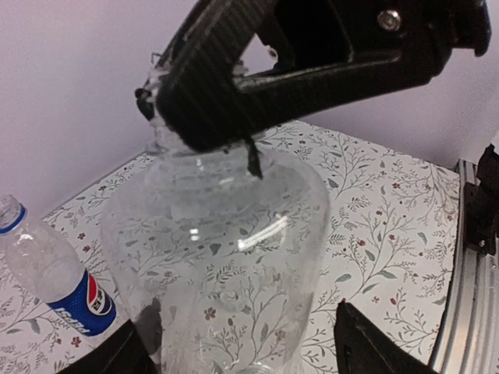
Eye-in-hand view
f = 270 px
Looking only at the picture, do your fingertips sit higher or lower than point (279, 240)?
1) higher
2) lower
2

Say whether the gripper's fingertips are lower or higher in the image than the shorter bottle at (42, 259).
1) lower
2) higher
1

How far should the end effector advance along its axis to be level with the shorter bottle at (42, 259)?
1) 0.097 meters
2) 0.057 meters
2

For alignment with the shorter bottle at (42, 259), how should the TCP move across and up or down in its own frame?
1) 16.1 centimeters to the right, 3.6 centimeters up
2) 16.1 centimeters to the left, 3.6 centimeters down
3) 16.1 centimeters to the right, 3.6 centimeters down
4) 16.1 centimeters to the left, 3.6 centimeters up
2

